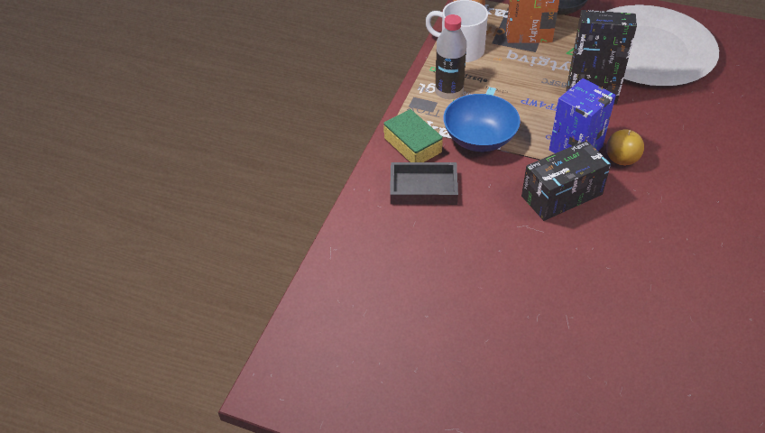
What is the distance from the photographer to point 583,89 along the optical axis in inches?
54.01

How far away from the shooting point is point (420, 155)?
141.6cm

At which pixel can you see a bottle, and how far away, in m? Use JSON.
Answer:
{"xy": [450, 59], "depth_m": 1.475}

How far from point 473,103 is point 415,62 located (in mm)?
196

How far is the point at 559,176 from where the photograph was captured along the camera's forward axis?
1308 mm

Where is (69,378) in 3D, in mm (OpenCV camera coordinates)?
(-861, 445, 2241)

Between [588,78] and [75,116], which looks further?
[75,116]

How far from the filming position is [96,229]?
2.595 metres

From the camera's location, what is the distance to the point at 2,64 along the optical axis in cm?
316.0

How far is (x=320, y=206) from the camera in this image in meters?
2.641

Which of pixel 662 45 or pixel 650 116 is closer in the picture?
pixel 650 116

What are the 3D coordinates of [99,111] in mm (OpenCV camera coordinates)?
(-1029, -382, 2968)

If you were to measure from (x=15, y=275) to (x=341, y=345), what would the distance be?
166.2 centimetres

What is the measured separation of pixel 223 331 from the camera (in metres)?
2.332

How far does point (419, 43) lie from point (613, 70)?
1.793 metres

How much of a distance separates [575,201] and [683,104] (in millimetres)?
355

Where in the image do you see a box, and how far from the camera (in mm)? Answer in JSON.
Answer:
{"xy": [602, 49], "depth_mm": 1439}

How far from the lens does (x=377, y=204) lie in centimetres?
137.7

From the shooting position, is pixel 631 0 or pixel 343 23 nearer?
pixel 631 0
